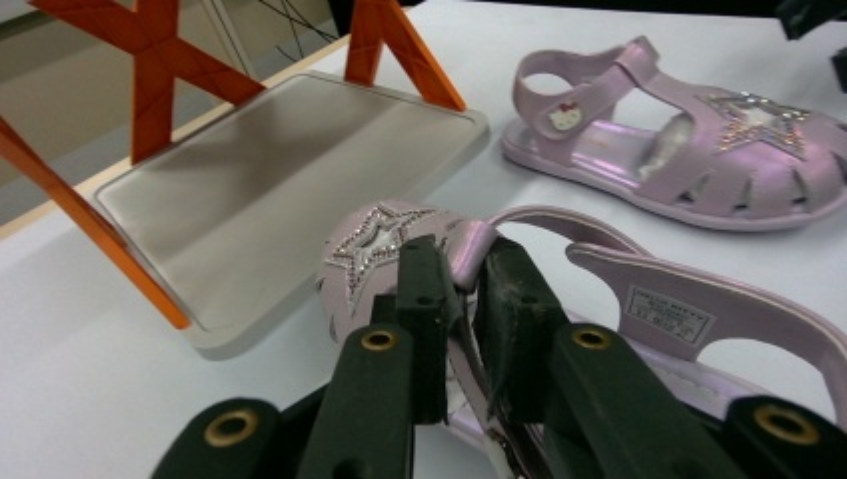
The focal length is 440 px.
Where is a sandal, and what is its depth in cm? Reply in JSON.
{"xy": [740, 170], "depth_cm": 19.4}
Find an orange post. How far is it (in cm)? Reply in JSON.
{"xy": [380, 24], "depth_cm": 32.7}
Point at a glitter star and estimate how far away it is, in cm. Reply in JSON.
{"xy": [764, 120], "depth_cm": 19.7}
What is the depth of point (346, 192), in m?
0.29
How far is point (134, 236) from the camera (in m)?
0.30
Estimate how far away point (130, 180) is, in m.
0.37
